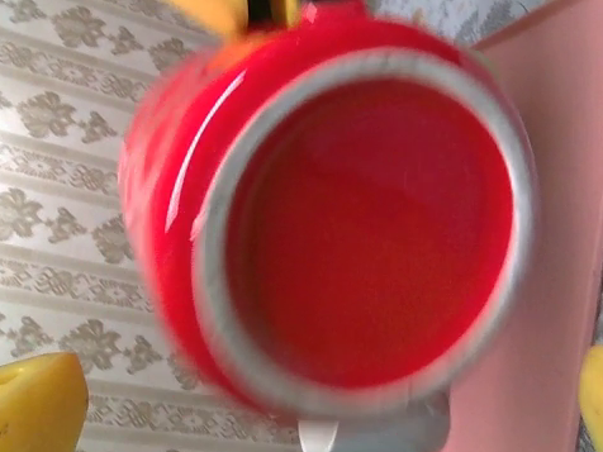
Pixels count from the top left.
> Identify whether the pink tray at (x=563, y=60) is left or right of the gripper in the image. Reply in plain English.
Hmm, right.
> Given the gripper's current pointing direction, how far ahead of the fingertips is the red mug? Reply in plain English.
Around 1.1 cm to go.
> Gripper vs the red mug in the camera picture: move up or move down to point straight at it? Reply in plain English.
Up, in the camera frame.
